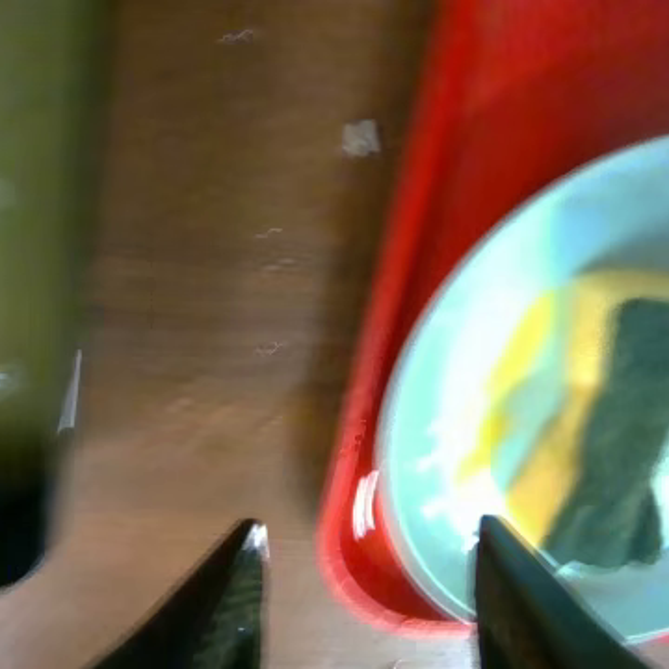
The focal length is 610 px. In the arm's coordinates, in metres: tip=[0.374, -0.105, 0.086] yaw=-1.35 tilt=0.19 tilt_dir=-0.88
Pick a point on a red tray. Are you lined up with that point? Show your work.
Red tray: pixel (564, 77)
Spot straight below the gripper: (319, 334)
Error right in the picture ≈ 0.068 m
Error up in the picture ≈ 0.073 m
Picture right, in the arm's axes = (cos(yaw), sin(yaw)) = (cos(-1.35), sin(-1.35)) = (0.219, -0.976)
Picture up, in the arm's axes = (-sin(yaw), cos(yaw)) = (0.976, 0.219)
Move = error right × picture right + error up × picture up = 0.068 × (0.219, -0.976) + 0.073 × (0.976, 0.219) = (0.086, -0.050) m
Target = tip + move = (0.374, -0.105) + (0.086, -0.050) = (0.460, -0.155) m
Length of the move = √(0.086² + (-0.050)²) = 0.099 m
Lined up (within 0.02 m)? 0.099 ≥ 0.02, so no
